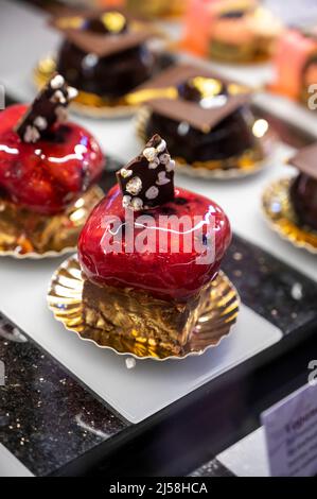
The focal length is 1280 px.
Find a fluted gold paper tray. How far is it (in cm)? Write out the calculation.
Position in the image: (141, 349)
Edges: (48, 303), (230, 326)
Size in pixels = sqrt((230 - 48)^2 + (326 - 303)^2) = 183 px
True size: about 8.0 cm
Distance = focal length * true size / size in pixels = 1280 * 8.0 / 183 = 56.0 cm
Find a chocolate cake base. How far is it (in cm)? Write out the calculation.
Position in the image: (141, 314)
Edges: (83, 305), (195, 323)
Size in pixels = sqrt((195 - 83)^2 + (323 - 305)^2) = 113 px
True size: about 4.8 cm
Distance = focal length * true size / size in pixels = 1280 * 4.8 / 113 = 54.4 cm
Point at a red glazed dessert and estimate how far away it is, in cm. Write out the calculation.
Position in the image: (153, 265)
Edges: (142, 338), (163, 142)
Size in pixels = sqrt((163 - 142)^2 + (338 - 142)^2) = 197 px
True size: about 8.1 cm
Distance = focal length * true size / size in pixels = 1280 * 8.1 / 197 = 52.6 cm
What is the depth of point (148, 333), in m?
0.54
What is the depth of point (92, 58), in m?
0.74
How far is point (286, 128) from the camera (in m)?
0.76
